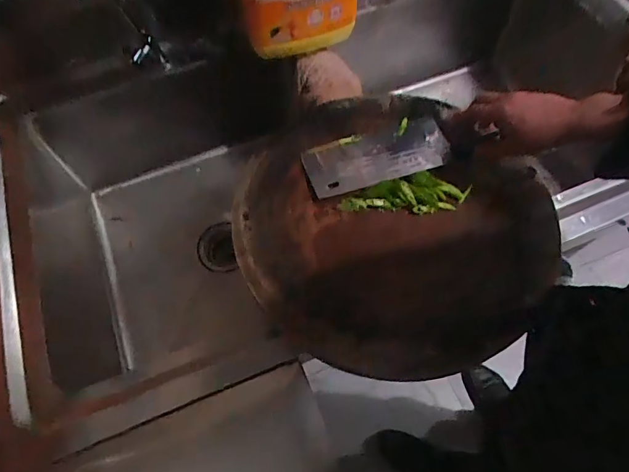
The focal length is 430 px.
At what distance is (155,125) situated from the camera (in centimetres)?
89.9

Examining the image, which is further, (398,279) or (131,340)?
(131,340)

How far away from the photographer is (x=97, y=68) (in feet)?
2.614

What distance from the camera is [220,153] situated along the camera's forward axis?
97.0 centimetres

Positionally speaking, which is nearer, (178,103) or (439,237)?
(439,237)

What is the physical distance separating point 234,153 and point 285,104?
0.188 metres

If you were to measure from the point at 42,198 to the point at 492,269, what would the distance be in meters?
0.793

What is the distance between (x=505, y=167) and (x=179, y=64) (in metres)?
0.626

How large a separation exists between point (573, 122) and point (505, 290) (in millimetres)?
215

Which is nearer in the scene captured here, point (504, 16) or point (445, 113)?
point (445, 113)

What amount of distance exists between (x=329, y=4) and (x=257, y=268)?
47.6 centimetres

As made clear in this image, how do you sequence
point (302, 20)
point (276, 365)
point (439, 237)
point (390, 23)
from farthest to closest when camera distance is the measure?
point (390, 23), point (302, 20), point (439, 237), point (276, 365)

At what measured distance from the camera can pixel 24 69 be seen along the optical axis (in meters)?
0.807

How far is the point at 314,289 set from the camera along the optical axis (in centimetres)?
55.0

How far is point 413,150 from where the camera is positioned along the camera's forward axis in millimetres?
630

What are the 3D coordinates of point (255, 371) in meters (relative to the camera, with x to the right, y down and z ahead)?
(-0.072, 0.165, 0.526)

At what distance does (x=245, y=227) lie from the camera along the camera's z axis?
1.908ft

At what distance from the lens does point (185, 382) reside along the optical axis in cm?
51.7

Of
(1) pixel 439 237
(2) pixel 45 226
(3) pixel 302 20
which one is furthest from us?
(2) pixel 45 226

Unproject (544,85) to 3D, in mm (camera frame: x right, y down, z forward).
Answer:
(586, -383, 1102)

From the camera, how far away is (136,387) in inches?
20.89

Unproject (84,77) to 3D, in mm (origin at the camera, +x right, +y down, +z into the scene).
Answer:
(-442, -304, 818)

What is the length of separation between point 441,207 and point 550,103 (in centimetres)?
17.6
